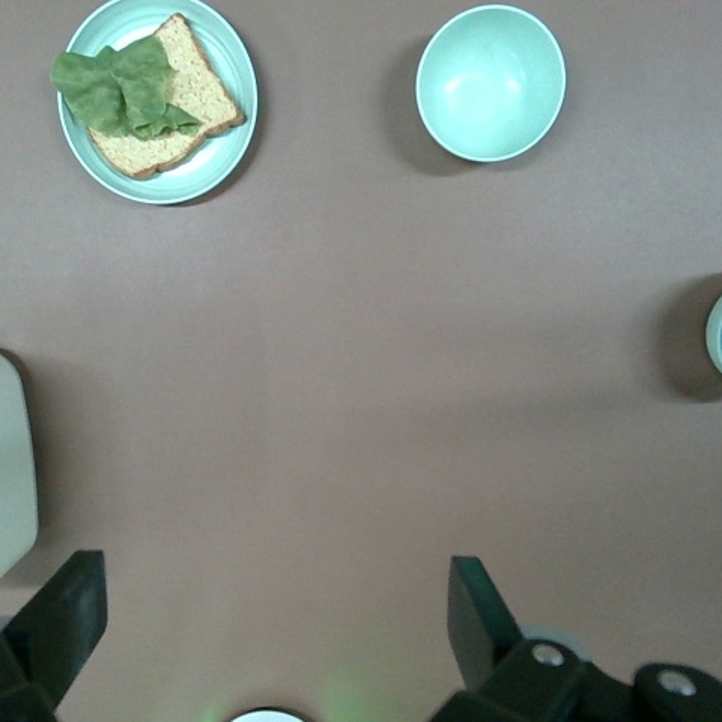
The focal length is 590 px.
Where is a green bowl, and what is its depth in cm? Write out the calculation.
Pixel: (492, 75)
Edge pixels: (417, 83), (564, 83)
Size in the image = 564 - 417 = 147 px
True size ≈ 13.5 cm
Depth = focal length * true size / size in the image = 590 * 13.5 / 147 = 54.2 cm
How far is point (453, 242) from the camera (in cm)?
60.5
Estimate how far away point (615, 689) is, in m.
0.102
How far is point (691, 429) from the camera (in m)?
0.626
